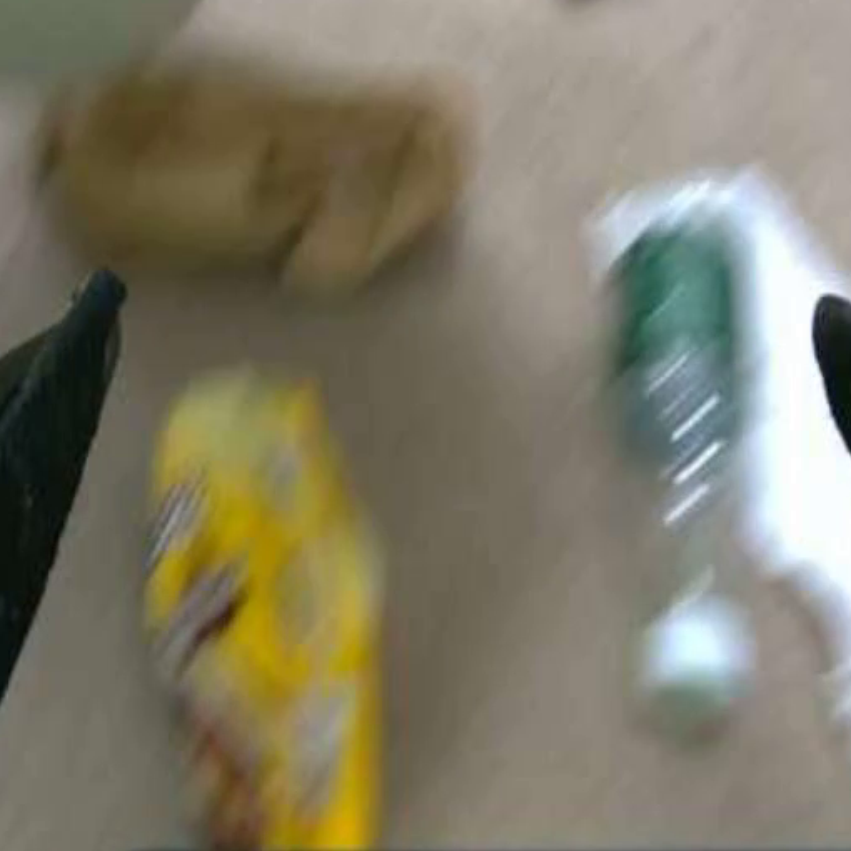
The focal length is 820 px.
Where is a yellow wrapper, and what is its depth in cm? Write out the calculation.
Pixel: (256, 698)
Edge pixels: (144, 612), (379, 612)
Size in pixels = 379 - 144 = 235 px
Real size ≈ 8.1 cm
Distance = focal length * real size / size in pixels = 820 * 8.1 / 235 = 28.3 cm
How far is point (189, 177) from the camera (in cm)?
34.6
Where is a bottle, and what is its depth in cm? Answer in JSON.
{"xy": [694, 473], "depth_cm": 34.1}
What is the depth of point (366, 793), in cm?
25.7
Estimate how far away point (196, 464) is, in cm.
29.4
